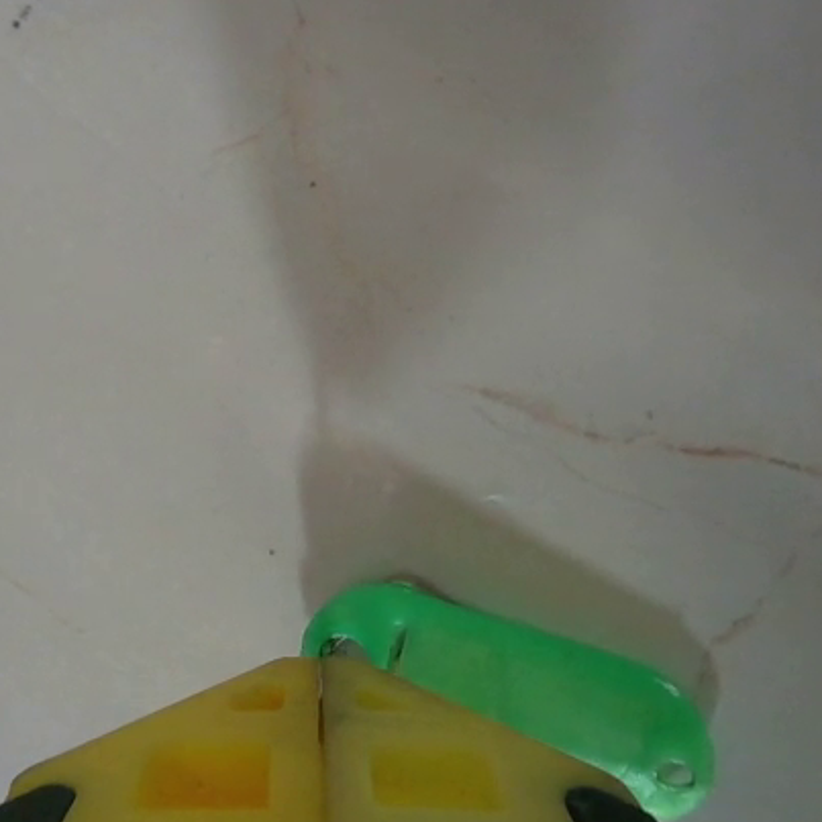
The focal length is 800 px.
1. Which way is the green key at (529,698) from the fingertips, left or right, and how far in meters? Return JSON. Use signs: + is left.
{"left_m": -0.024}
